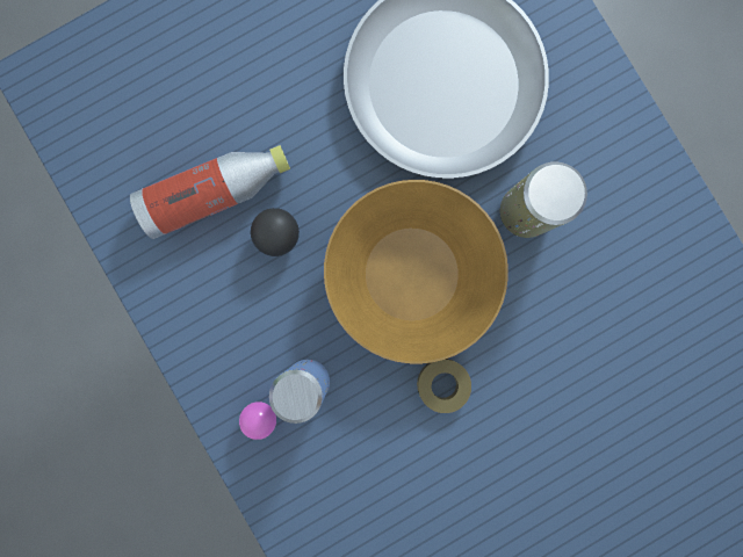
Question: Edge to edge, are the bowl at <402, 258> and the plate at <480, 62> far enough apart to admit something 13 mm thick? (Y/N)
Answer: Y.

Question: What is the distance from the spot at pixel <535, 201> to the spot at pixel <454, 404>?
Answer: Around 255 mm.

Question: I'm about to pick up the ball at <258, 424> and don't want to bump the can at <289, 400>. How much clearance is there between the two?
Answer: Around 23 mm.

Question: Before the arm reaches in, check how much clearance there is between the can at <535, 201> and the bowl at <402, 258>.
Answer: Around 25 mm.

